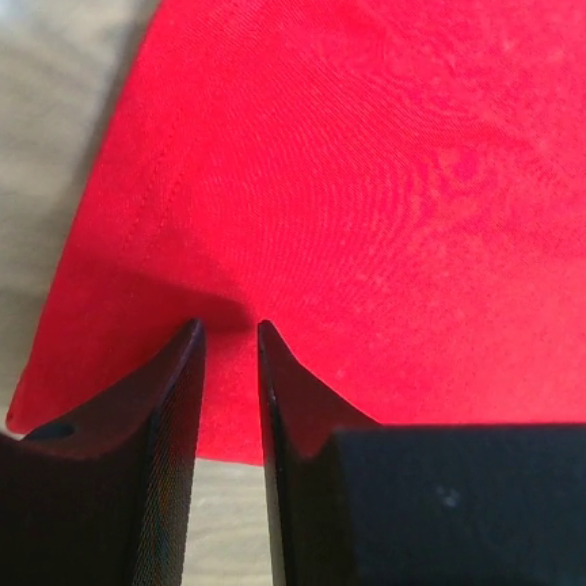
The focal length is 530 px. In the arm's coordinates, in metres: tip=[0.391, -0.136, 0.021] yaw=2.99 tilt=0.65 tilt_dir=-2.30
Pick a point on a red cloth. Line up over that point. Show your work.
Red cloth: pixel (398, 145)
Where the gripper would land: (221, 328)
Offset right in the picture ≈ 0.052 m
Offset up in the picture ≈ 0.049 m
Picture right, in the arm's axes = (cos(yaw), sin(yaw)) = (cos(2.99), sin(2.99)) = (-0.989, 0.151)
Picture up, in the arm's axes = (-sin(yaw), cos(yaw)) = (-0.151, -0.989)
Move = offset right · picture right + offset up · picture up = 0.052 · (-0.989, 0.151) + 0.049 · (-0.151, -0.989) = (-0.059, -0.041) m
New position = tip + move = (0.391, -0.136) + (-0.059, -0.041) = (0.332, -0.177) m
Length of the move = √((-0.059)² + (-0.041)²) = 0.072 m
Lined up to begin with (within 0.02 m)? 0.072 ≥ 0.02, so no
